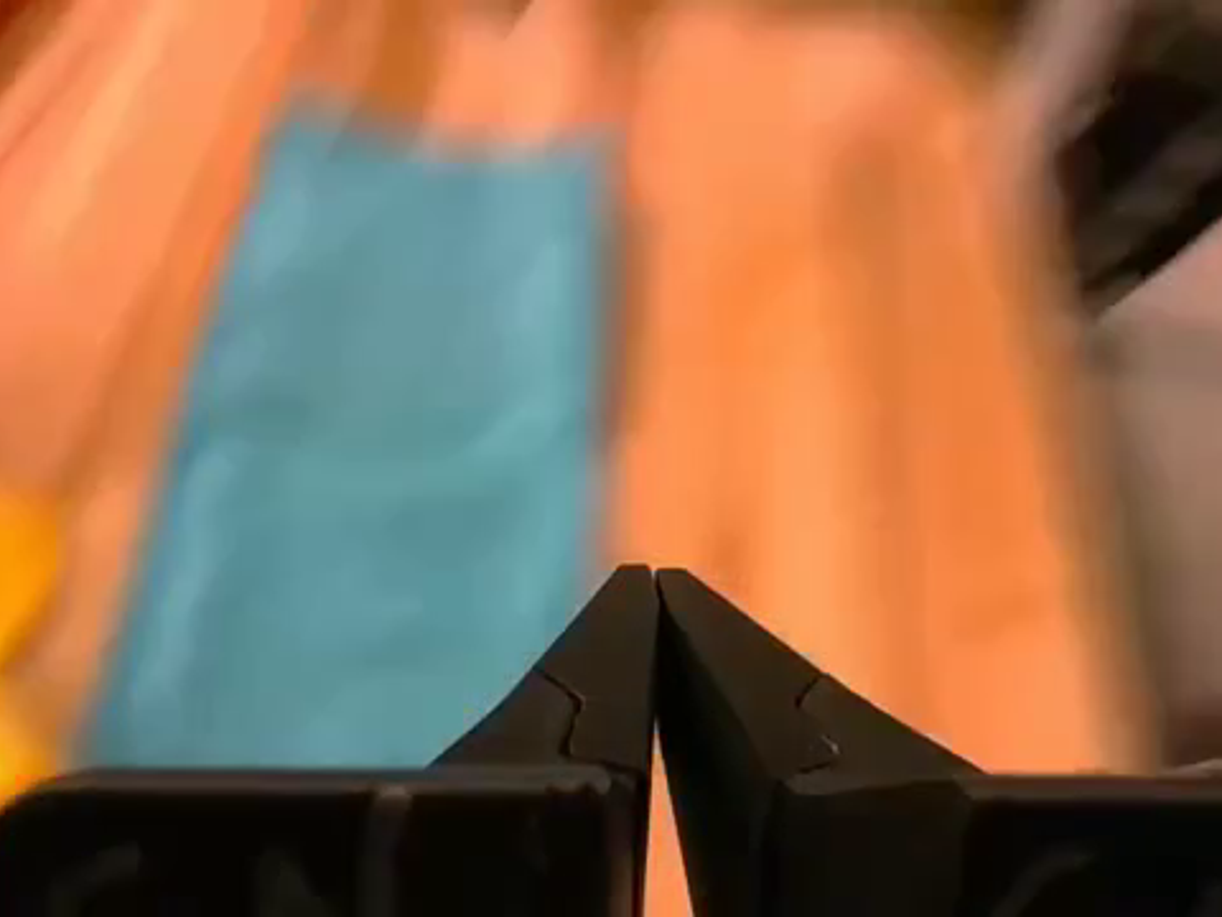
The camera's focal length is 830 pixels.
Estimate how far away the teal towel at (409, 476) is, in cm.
29.1
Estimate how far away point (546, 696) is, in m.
0.069
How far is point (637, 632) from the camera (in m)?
0.082
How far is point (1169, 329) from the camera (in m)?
0.393
